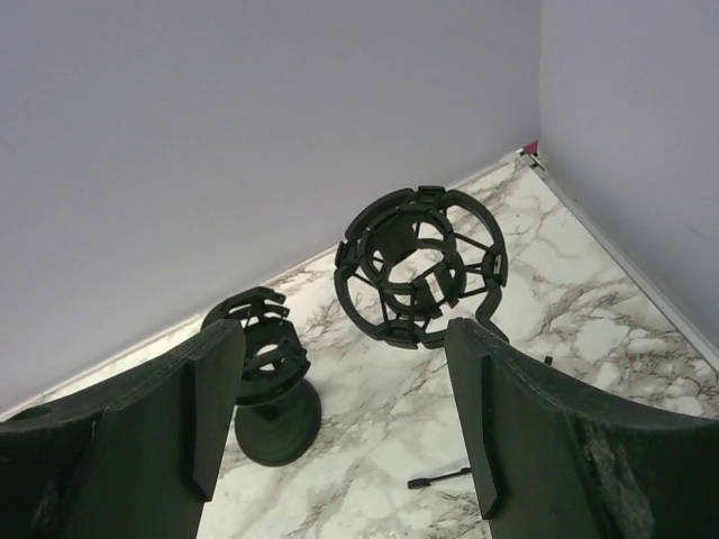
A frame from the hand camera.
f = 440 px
Q: So how far away from us is point [301, 492] in this picture? A rough figure will do. Tell me briefly.
A: The depth is 48 cm.
Q: distance from camera to point [19, 231]? A rough figure will do. Tell me briefly.
A: Roughly 46 cm from the viewpoint.
Q: Depth estimate for point [189, 69], please. A rough figure will do. Tell me briefly.
A: Approximately 40 cm.
Q: need distance point [247, 484] to point [193, 97]
A rough figure will do. Tell me briefly.
A: Roughly 42 cm in a straight line.
Q: checking depth order, point [247, 484] or point [628, 420] nearer the camera? Tell me briefly.
A: Point [628, 420].
Q: Quick one: point [193, 97] or point [180, 191], which is farther out from the camera? Tell me briefly.
A: Point [180, 191] sits farther back.
